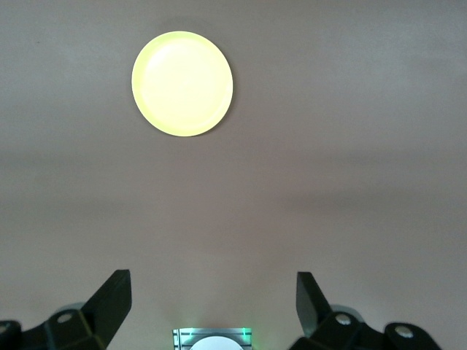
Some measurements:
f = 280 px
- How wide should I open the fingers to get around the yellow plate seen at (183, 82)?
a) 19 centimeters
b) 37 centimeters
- a
